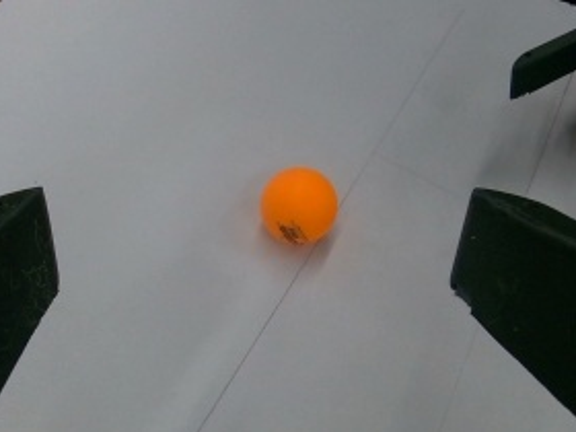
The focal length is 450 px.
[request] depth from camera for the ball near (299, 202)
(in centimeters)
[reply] Around 21.7 cm
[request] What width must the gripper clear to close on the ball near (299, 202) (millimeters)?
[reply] Around 39 mm
